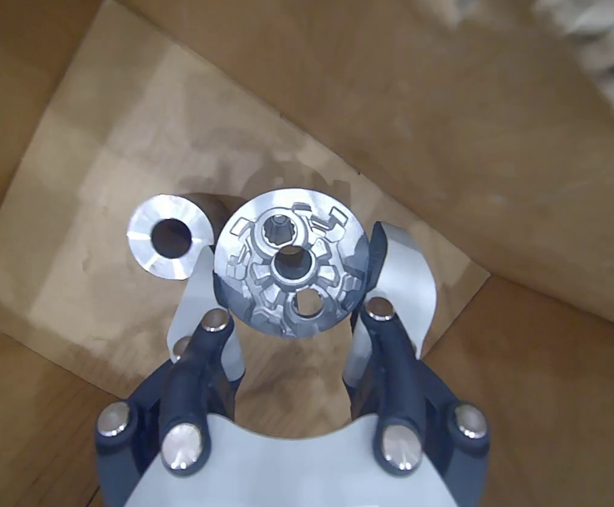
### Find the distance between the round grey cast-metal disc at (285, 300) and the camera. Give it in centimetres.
Roughly 10.6cm from the viewpoint.

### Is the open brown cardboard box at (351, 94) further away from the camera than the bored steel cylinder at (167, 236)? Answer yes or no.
no

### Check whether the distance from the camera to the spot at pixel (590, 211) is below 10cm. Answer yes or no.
yes

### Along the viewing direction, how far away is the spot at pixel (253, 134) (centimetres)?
Roughly 16.7cm.

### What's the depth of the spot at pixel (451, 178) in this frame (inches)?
About 3.8in.

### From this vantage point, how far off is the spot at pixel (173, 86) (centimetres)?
Somewhere near 15.7cm.

